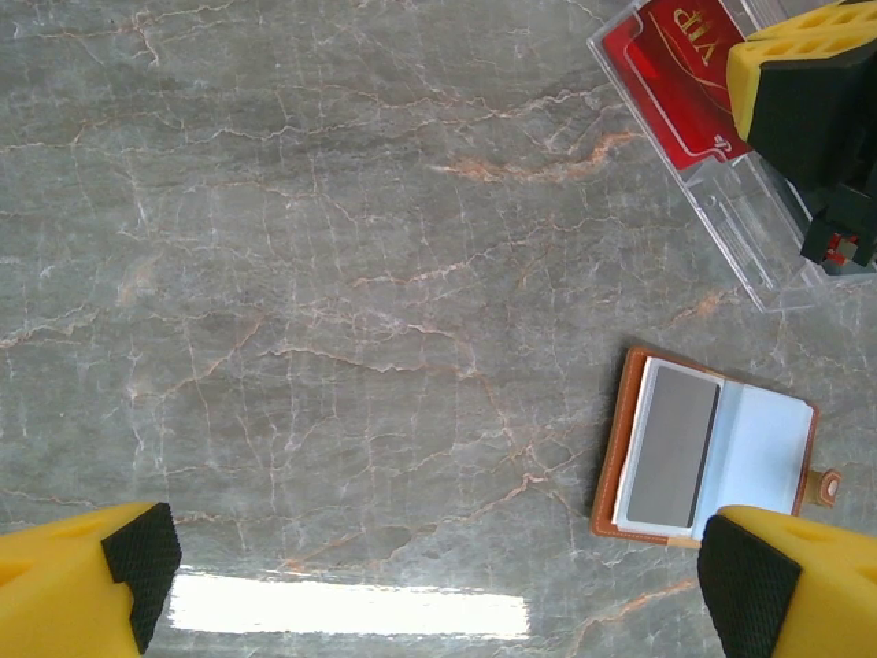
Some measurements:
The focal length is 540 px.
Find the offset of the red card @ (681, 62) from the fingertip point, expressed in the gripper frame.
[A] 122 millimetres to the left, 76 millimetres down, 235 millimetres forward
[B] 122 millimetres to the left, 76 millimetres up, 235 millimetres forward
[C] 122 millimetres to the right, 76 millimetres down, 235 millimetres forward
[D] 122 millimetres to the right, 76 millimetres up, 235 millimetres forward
D

